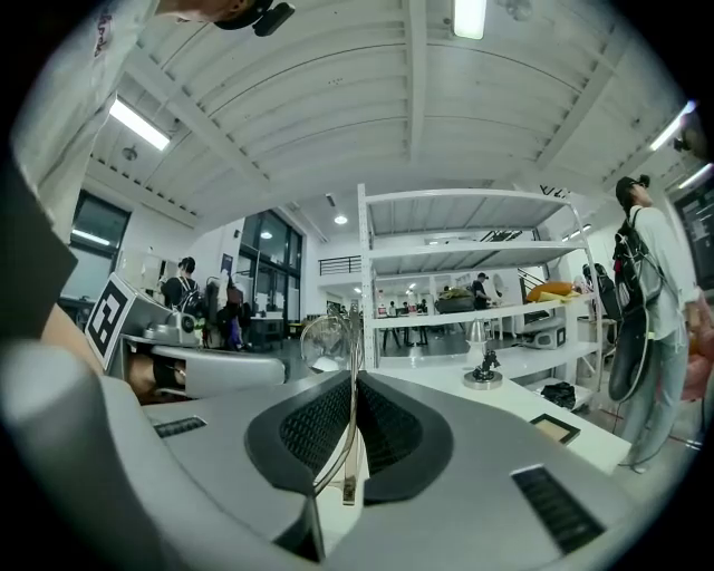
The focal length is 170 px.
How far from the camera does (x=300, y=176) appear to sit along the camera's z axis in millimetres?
1889

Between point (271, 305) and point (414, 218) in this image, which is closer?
point (414, 218)

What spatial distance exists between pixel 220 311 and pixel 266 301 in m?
2.161

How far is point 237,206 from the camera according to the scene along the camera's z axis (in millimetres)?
2104

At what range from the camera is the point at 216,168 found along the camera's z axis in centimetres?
150.2

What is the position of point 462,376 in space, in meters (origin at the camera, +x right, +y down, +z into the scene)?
(0.451, 0.396, 0.605)

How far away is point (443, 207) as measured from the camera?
1.166 metres

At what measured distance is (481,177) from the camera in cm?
156.5

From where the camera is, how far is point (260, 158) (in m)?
1.556

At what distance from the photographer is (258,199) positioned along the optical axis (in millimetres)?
2021

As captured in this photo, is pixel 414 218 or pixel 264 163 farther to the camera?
pixel 264 163

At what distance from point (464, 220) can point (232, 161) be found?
2515 mm

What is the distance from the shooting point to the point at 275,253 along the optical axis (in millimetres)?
5145

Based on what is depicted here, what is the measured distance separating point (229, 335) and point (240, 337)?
228mm

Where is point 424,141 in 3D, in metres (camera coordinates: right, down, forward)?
(0.740, -1.593, 1.459)

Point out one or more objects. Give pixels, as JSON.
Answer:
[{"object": "glasses", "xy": [325, 341]}]

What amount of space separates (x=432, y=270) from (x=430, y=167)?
126.2cm
